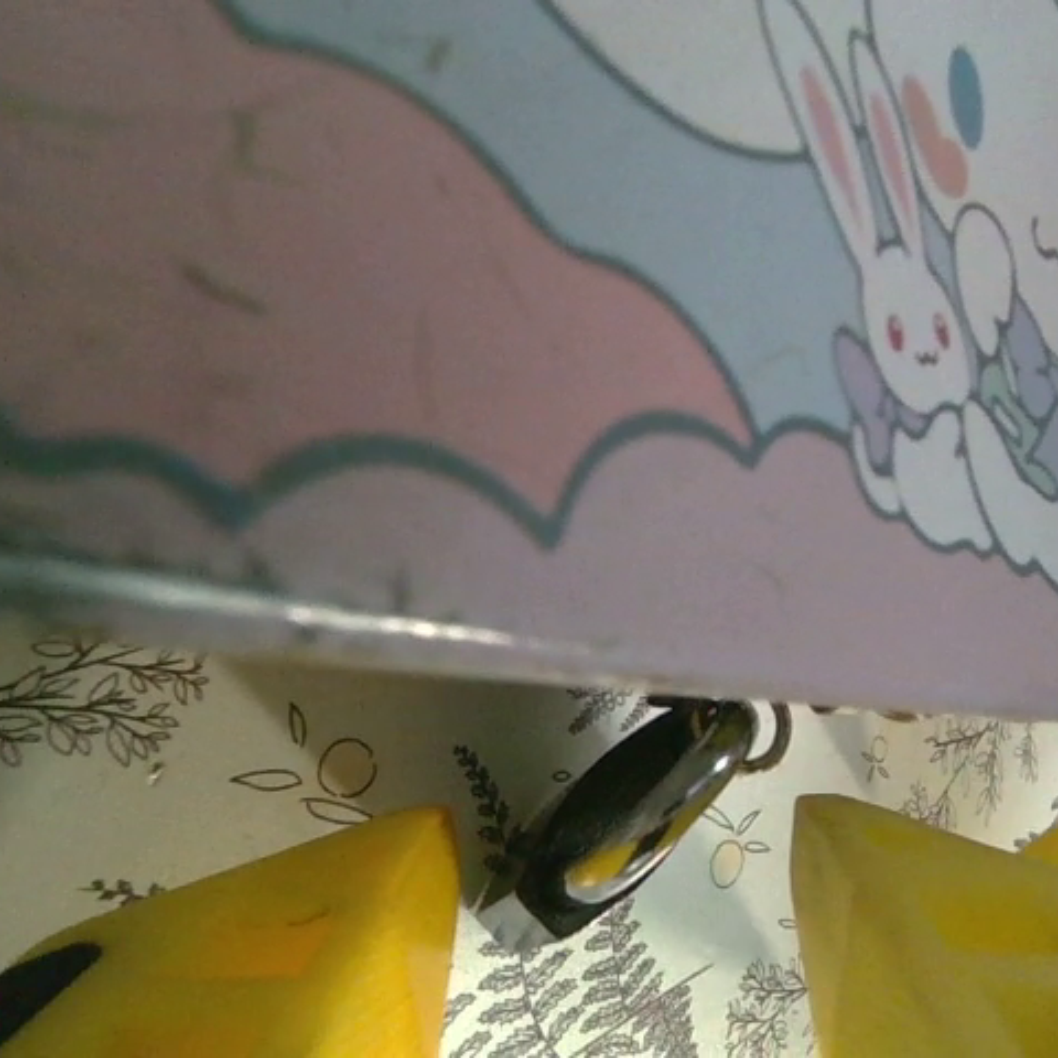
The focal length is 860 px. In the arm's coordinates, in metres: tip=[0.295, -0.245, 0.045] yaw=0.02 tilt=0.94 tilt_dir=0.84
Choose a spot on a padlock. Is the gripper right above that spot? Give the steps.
Padlock: at (622, 823)
Going straight down, the gripper lands at: (621, 843)
Gap right in the picture ≈ 0.000 m
Gap up in the picture ≈ 0.002 m
Picture right, in the arm's axes = (cos(yaw), sin(yaw)) = (cos(0.02), sin(0.02)) = (1.000, 0.020)
Picture up, in the arm's axes = (-sin(yaw), cos(yaw)) = (-0.020, 1.000)
Move = gap right * picture right + gap up * picture up = 0.000 * (1.000, 0.020) + 0.002 * (-0.020, 1.000) = (0.000, 0.002) m
Goal = tip + move = (0.295, -0.245) + (0.000, 0.002) = (0.295, -0.243) m
Distance to move = sqrt(0.000^2 + 0.002^2) = 0.002 m
Lined up (within 0.02 m)? 0.002 < 0.02, so yes
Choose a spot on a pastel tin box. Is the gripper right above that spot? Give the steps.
Pastel tin box: at (560, 331)
Going straight down, the gripper lands at: (621, 843)
Gap right in the picture ≈ -0.047 m
Gap up in the picture ≈ 0.031 m
Picture right, in the arm's axes = (cos(yaw), sin(yaw)) = (cos(0.02), sin(0.02)) = (1.000, 0.020)
Picture up, in the arm's axes = (-sin(yaw), cos(yaw)) = (-0.020, 1.000)
Move = gap right * picture right + gap up * picture up = -0.047 * (1.000, 0.020) + 0.031 * (-0.020, 1.000) = (-0.048, 0.030) m
Goal = tip + move = (0.295, -0.245) + (-0.048, 0.030) = (0.247, -0.215) m
Distance to move = sqrt((-0.048)^2 + 0.030^2) = 0.057 m
Lined up (within 0.02 m)? 0.057 >= 0.02, so no
